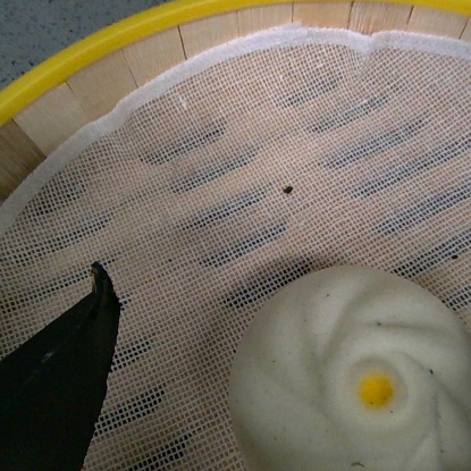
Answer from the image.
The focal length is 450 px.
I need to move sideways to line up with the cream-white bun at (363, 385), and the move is 0.9 cm right.
